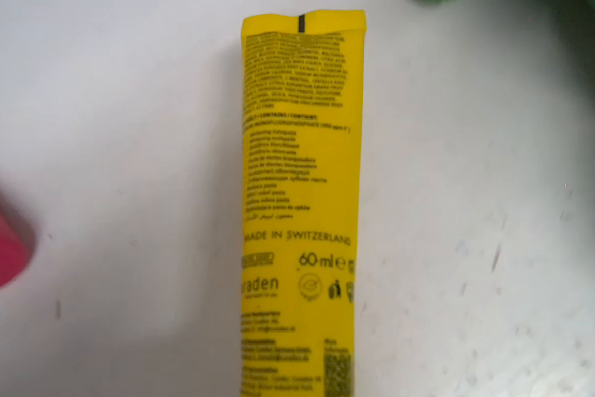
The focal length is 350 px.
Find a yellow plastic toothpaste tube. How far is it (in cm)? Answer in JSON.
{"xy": [301, 192], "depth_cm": 9.3}
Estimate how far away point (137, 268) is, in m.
0.153
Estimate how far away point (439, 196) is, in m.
0.141
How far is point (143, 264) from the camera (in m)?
0.153
